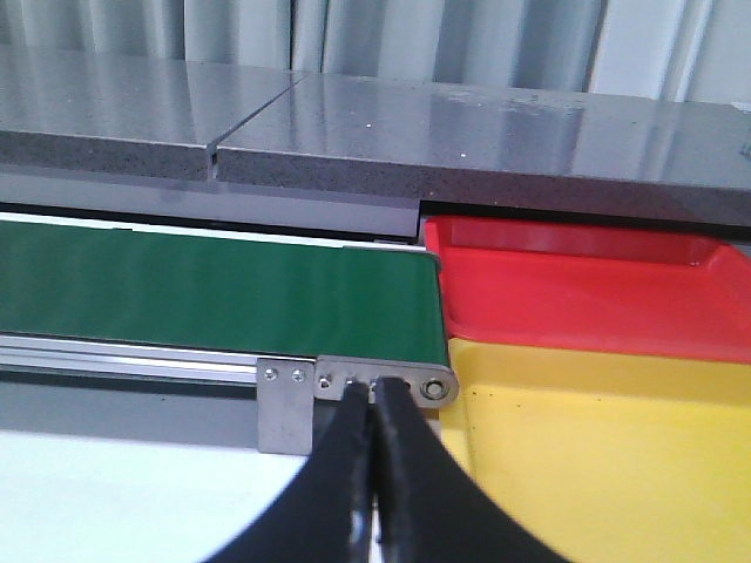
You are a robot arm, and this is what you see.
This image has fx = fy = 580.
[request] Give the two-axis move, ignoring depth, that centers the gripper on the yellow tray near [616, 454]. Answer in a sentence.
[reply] To aim the arm at the yellow tray, jog it 148 millimeters to the right and 165 millimeters down.
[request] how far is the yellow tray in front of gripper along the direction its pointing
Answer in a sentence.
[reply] The fingertips would draw level with the yellow tray after a forward move of 202 millimeters.
